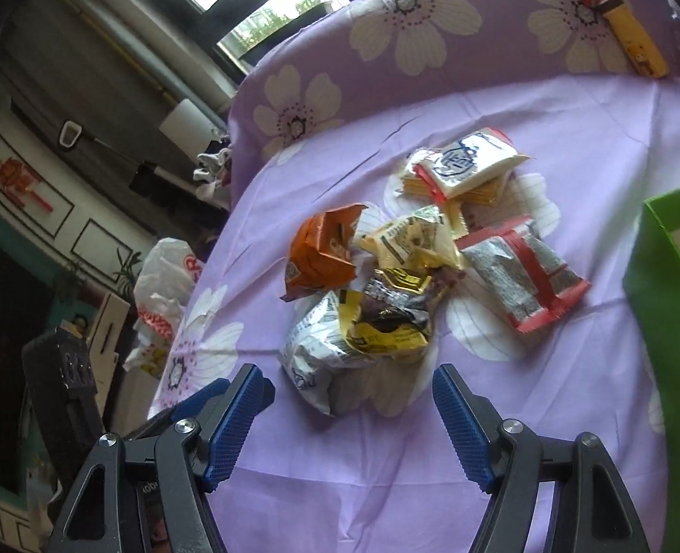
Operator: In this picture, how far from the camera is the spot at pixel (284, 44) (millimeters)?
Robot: 454 millimetres
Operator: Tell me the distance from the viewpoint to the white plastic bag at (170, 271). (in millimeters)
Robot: 654 millimetres
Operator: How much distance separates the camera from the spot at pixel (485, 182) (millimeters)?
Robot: 208 millimetres
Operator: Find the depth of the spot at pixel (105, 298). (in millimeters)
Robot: 1533 millimetres
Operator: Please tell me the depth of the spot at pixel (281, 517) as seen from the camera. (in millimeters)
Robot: 160 millimetres
